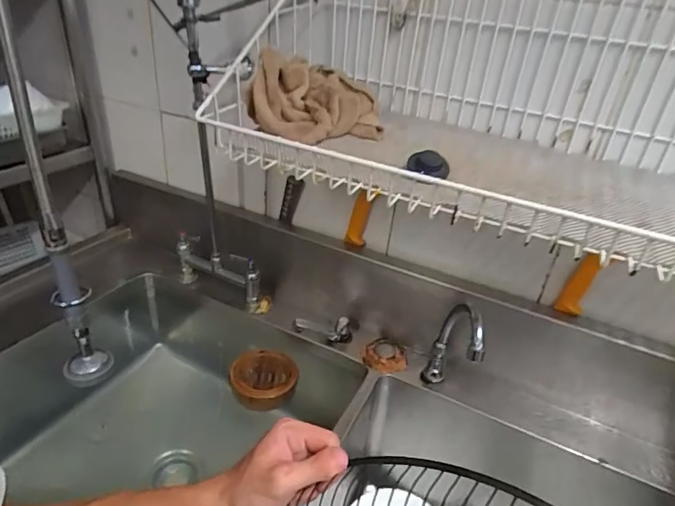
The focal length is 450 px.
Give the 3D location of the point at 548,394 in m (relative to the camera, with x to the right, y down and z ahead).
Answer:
(0.400, 0.268, 0.856)

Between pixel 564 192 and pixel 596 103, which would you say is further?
pixel 596 103

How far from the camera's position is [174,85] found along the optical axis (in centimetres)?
99.7

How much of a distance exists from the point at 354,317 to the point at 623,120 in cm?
61.8

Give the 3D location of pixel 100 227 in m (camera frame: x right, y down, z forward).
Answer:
(-0.658, -0.071, 1.254)

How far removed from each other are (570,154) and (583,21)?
0.185 meters

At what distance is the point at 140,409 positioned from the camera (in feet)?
3.519

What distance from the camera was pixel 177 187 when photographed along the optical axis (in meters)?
1.137

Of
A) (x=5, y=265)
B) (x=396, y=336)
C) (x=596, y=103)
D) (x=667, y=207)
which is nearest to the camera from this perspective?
(x=667, y=207)

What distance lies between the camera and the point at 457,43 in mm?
749

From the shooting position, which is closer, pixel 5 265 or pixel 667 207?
pixel 667 207

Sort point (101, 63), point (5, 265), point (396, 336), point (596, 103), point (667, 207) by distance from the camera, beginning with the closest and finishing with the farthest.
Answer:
point (667, 207)
point (596, 103)
point (396, 336)
point (101, 63)
point (5, 265)

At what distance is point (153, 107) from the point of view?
1.078 meters

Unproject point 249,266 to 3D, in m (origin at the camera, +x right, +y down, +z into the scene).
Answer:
(-0.193, 0.029, 0.996)

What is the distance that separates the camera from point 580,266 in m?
0.737

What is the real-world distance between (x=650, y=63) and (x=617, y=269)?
11.97 inches

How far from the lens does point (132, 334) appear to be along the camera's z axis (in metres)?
1.234

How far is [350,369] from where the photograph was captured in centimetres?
93.0

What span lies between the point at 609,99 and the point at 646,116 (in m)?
0.053

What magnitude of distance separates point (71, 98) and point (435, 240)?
95.0 cm

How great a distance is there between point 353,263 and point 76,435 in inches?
29.46

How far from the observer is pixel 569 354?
802 mm
